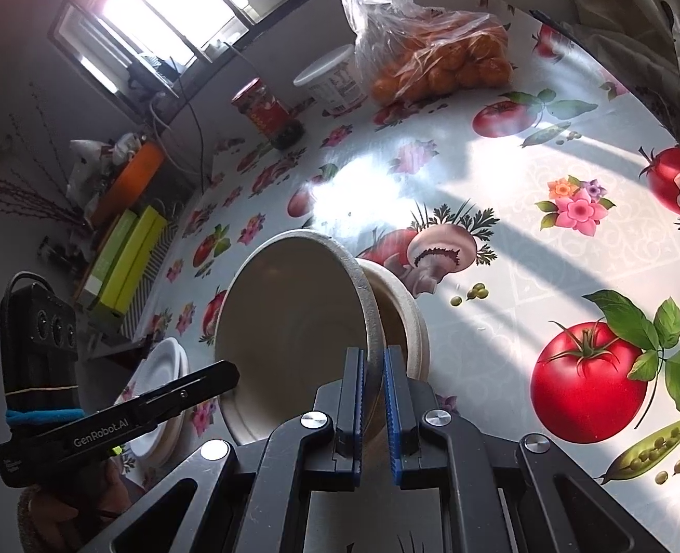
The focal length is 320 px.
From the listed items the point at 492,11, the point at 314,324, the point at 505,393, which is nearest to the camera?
the point at 505,393

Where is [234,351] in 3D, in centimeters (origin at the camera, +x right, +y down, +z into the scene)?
(-7.1, 5.0, 20.3)

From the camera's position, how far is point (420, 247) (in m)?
0.24

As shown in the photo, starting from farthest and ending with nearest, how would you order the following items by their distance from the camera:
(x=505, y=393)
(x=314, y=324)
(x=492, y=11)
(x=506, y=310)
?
(x=492, y=11) > (x=314, y=324) > (x=506, y=310) > (x=505, y=393)

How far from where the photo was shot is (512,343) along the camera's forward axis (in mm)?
164

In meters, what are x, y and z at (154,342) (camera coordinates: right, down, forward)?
(-0.334, 0.117, 0.493)

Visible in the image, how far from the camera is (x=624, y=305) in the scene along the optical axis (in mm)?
127

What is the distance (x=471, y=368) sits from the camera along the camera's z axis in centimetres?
17.3

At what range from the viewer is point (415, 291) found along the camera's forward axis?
22.6cm

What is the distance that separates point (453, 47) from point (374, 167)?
177mm

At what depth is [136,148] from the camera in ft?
2.18

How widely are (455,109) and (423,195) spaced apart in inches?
5.40

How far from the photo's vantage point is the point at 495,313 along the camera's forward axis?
7.06 inches

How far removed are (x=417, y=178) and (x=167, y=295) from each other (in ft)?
1.65

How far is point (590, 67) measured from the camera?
197 mm

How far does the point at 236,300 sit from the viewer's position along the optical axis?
0.20m

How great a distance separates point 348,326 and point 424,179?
168 mm

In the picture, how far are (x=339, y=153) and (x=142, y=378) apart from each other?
1.463ft

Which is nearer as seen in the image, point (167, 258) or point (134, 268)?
point (134, 268)

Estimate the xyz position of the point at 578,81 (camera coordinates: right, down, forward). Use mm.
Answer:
(240, -203, 213)

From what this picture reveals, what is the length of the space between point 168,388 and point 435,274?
7.51 inches

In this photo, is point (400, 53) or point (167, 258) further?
point (167, 258)

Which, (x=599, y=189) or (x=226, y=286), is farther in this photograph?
(x=226, y=286)
